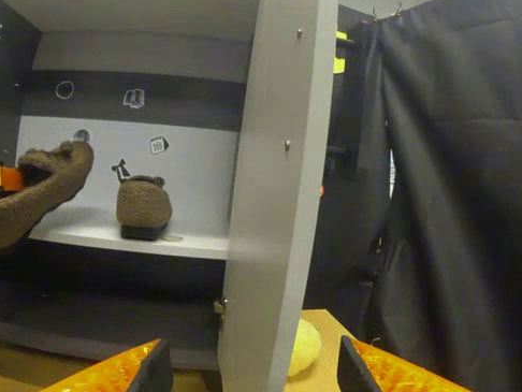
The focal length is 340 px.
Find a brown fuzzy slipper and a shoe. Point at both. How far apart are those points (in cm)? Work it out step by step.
Brown fuzzy slipper: pixel (4, 214), depth ≈ 32.3 cm
Shoe: pixel (143, 198), depth ≈ 43.9 cm
Gap across the image ≈ 14.6 cm
Depth gap = 43.9 - 32.3 = 11.6 cm
Distance = √(gap across the image² + depth gap²) = √(14.6² + 11.6²) = 18.6 cm
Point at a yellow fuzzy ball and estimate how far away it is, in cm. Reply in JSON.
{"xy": [305, 340], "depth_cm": 70.9}
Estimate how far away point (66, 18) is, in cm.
52.1
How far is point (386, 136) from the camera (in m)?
1.206
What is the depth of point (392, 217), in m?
1.165
